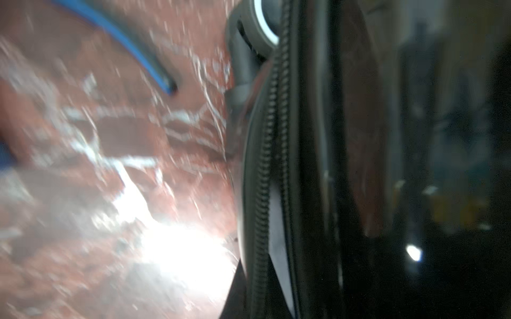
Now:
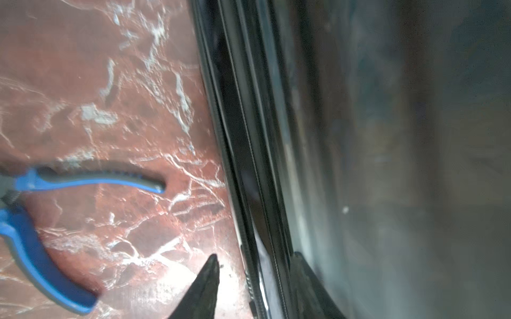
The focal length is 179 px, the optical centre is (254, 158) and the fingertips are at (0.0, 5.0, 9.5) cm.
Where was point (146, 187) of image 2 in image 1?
[153, 73]
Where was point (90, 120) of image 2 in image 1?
out of view
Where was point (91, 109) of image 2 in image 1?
out of view
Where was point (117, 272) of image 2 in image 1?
[59, 153]
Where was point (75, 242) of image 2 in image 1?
[26, 80]
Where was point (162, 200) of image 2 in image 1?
[162, 105]
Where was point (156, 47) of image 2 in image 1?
out of view
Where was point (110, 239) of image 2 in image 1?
[73, 105]
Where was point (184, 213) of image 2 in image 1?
[177, 137]
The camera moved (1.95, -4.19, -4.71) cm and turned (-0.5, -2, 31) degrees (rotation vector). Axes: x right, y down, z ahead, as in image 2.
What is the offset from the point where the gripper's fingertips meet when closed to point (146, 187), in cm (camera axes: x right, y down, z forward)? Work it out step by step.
In image 1: (153, 73)
Lens distortion: small, but non-square pixels can throw off triangulation
Depth: about 17.8 cm
Right of the camera: about -10.8 cm
Down from the camera: about 2.7 cm
Offset = (right, down, depth) - fingertips = (-10.8, 2.7, 17.8) - (0.0, 5.0, 9.5) = (-10.8, -2.3, 8.3) cm
Between the fingers? no
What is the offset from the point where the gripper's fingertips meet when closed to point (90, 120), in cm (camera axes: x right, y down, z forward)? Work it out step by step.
In image 1: out of view, so can't triangulate
Depth: about 18.1 cm
Right of the camera: about -16.7 cm
Down from the camera: about -3.6 cm
Offset = (right, down, depth) - fingertips = (-16.7, -3.6, 18.1) - (0.0, 5.0, 9.5) = (-16.7, -8.6, 8.6) cm
Between the fingers? no
